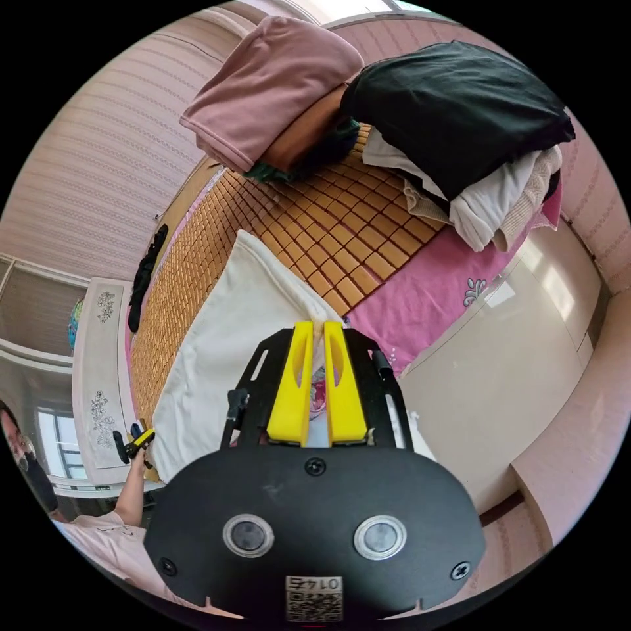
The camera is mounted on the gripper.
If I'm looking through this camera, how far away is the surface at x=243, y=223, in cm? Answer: I'd say 40.8 centimetres.
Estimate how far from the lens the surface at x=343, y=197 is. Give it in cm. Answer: Depth: 27.1 centimetres.
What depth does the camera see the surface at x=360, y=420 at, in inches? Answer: About 2.4 inches.
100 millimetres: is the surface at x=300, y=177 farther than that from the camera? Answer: Yes.
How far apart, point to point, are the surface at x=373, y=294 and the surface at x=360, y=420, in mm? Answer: Best guess: 196 millimetres.
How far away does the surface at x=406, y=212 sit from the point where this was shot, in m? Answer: Depth: 0.216 metres.
